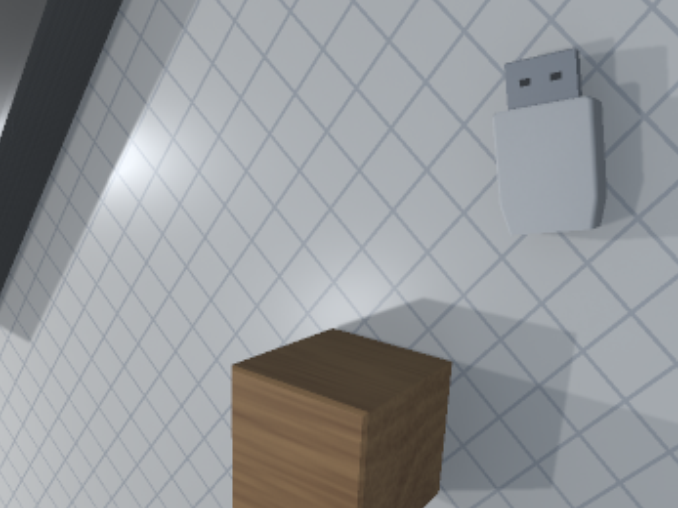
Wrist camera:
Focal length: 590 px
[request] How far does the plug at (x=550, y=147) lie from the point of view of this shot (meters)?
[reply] 0.108m
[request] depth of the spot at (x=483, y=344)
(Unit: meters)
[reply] 0.130m
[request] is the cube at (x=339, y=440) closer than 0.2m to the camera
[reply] yep
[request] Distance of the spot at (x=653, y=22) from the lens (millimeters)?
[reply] 101mm
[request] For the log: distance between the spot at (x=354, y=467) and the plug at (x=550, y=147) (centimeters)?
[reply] 7.2cm
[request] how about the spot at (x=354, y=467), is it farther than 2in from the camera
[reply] yep
